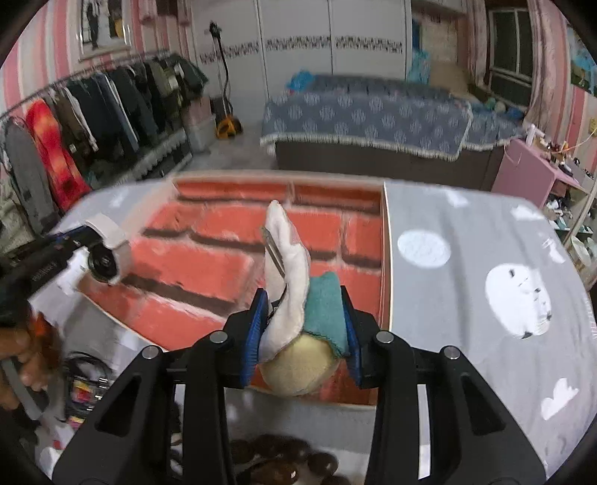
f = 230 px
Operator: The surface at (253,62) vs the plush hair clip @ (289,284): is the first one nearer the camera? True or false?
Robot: False
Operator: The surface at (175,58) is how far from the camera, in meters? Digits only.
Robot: 1.517
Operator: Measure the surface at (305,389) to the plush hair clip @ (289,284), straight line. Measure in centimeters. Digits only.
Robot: 5.1
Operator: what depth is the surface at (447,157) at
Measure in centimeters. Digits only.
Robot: 119.2
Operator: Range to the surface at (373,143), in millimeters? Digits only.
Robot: 1236
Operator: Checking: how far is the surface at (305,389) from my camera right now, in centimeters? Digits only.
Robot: 8.2
